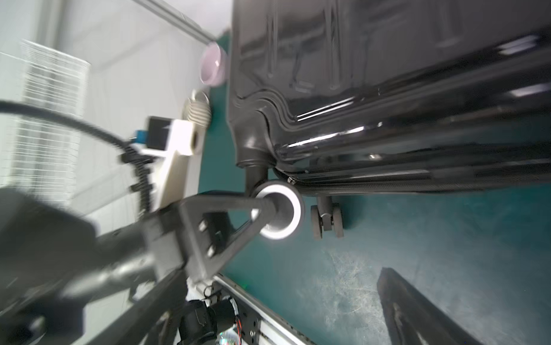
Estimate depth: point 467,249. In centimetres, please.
25.7 cm
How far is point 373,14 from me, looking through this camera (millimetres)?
155 mm
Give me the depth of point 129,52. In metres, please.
0.602 m
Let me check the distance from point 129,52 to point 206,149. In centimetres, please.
35.0 cm
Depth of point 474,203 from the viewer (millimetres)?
257 mm
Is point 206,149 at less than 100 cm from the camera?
yes
